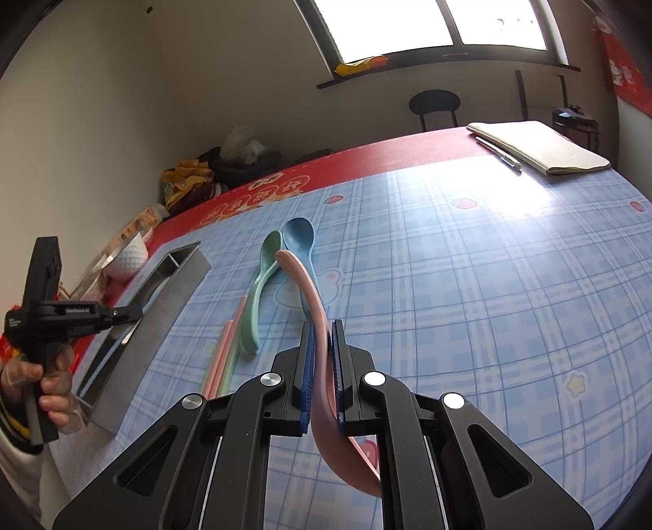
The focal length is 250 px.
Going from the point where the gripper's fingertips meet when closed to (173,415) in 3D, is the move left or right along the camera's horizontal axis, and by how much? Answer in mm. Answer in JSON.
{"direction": "left", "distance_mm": 44}

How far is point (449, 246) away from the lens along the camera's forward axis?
195 millimetres

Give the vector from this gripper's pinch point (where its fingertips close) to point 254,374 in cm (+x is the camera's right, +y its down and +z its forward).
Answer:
(-5.2, 4.1, 4.5)

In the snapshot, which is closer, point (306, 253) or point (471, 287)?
point (471, 287)

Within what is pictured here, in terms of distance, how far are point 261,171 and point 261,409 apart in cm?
114.9

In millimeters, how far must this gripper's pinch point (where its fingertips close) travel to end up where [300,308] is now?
82

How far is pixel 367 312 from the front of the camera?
180mm

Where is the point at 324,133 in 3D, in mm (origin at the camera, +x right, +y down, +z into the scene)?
(14, -685, 1130)

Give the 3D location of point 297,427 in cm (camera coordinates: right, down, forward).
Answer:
(-0.7, 4.5, 6.3)

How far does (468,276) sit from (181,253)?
36.5 cm

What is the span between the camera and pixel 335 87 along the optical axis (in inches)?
37.87

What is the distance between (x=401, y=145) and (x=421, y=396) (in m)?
0.482

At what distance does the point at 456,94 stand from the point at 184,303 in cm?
131.9

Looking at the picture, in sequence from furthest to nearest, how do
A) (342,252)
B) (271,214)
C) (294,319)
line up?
(271,214) → (342,252) → (294,319)

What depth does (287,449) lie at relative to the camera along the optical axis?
0.121 meters

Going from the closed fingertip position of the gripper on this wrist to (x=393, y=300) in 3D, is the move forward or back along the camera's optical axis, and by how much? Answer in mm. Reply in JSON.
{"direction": "forward", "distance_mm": 50}

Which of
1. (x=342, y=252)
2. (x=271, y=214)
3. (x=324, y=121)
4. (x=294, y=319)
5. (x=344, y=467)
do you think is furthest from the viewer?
(x=324, y=121)

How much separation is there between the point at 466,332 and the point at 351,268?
0.379ft

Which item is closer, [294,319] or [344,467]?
[344,467]

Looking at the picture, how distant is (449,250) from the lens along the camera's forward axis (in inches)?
7.52

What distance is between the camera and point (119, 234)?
670 mm

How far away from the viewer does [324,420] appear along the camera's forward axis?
0.088 m

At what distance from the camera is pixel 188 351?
0.220 m

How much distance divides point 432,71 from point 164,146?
1.353 meters

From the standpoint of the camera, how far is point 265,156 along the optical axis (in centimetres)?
108.4

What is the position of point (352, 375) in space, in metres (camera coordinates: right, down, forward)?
(0.010, 0.036, 0.081)
